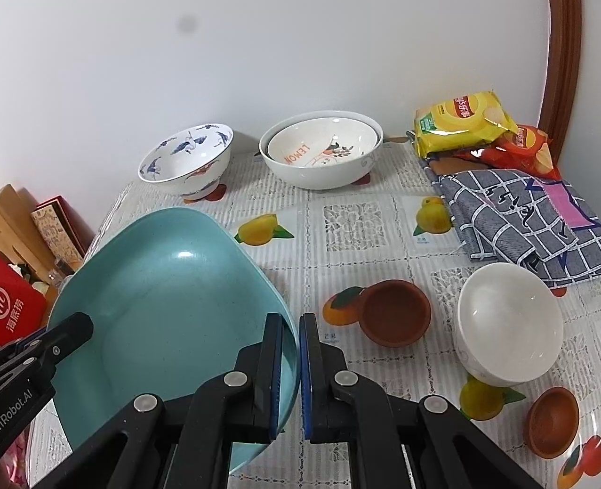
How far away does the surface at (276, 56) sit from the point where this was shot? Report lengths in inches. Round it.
17 in.
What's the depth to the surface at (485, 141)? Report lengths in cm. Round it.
37 cm.
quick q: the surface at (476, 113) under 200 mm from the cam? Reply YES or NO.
NO.
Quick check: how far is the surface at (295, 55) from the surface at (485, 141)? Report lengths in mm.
346 mm.
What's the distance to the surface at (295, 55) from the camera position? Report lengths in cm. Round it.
43 cm.
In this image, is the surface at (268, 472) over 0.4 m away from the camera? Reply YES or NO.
NO.
